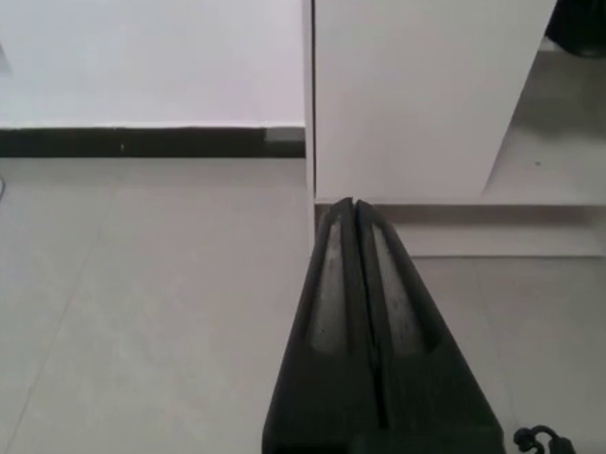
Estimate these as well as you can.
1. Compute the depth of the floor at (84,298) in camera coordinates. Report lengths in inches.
28.9 in.
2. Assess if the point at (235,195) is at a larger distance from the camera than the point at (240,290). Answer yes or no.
Yes.
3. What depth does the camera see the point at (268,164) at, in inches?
37.1 in.
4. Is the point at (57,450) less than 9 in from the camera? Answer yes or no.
No.
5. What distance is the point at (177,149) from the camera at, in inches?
37.0 in.
